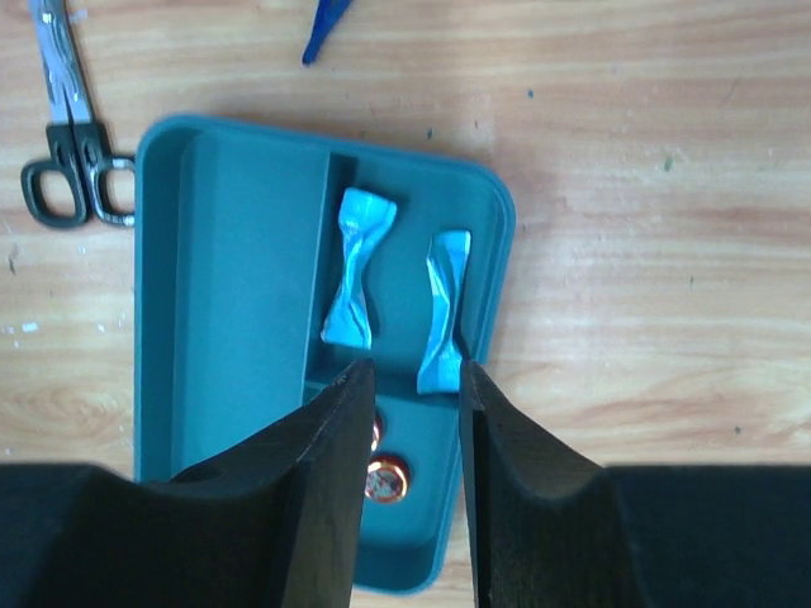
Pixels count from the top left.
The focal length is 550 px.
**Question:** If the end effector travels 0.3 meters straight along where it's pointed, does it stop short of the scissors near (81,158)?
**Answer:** No

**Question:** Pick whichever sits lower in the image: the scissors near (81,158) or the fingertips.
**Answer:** The fingertips

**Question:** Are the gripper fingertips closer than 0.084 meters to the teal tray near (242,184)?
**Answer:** No

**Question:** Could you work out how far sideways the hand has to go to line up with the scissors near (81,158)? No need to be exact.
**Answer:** 0.15 meters left

